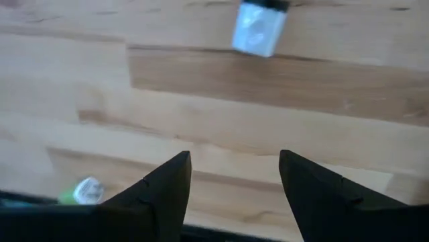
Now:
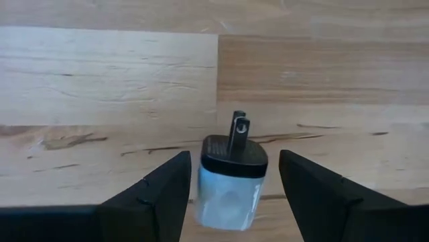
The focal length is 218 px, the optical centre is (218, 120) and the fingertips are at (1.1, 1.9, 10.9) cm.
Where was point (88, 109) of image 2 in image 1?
out of view
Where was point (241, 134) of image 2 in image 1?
out of view
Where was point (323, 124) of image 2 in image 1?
out of view
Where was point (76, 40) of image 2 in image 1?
out of view
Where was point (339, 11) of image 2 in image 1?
out of view
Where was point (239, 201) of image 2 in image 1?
[264, 30]
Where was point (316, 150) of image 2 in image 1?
[335, 19]
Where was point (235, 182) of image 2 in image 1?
[263, 12]
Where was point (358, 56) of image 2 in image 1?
out of view
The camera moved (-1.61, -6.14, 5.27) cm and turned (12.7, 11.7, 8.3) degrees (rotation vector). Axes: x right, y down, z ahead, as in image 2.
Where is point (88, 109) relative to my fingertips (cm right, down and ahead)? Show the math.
Match in image 1: out of view, so can't triangulate
Depth by eye ~ 10.5 cm
Right of the camera = (x - centre x) * depth / focal length = (88 - 218) * 10.5 / 218 = -6.3 cm
Down from the camera = (y - centre y) * depth / focal length = (109 - 120) * 10.5 / 218 = -0.5 cm
Offset = (right, down, depth) - fingertips = (-6.3, -0.5, 10.5) - (1.1, 1.9, 10.9) = (-7.4, -2.4, -0.4) cm
Between the fingers? no
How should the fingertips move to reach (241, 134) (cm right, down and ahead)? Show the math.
Match in image 1: out of view, so can't triangulate
Depth by eye ~ 10.2 cm
Right of the camera = (x - centre x) * depth / focal length = (241 - 218) * 10.2 / 218 = 1.1 cm
Down from the camera = (y - centre y) * depth / focal length = (134 - 120) * 10.2 / 218 = 0.7 cm
Offset = (right, down, depth) - fingertips = (1.1, 0.7, 10.2) - (1.1, 1.9, 10.9) = (0.0, -1.2, -0.7) cm
Between the fingers? maybe
